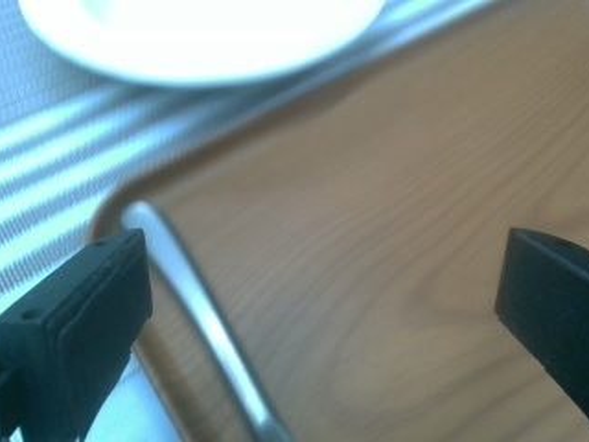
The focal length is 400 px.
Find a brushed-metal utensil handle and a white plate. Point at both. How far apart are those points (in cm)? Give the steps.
Brushed-metal utensil handle: pixel (144, 216), depth: about 17.5 cm
White plate: pixel (197, 43), depth: about 24.2 cm
Offset in the image plane: about 10.6 cm
Depth offset = 24.2 - 17.5 = 6.7 cm
Straight-line distance = sqrt(offset in the image plane^2 + depth offset^2) = sqrt(10.6^2 + 6.7^2) = 12.5 cm
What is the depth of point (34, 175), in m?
0.192
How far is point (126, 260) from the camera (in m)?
0.084
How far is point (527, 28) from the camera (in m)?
0.264
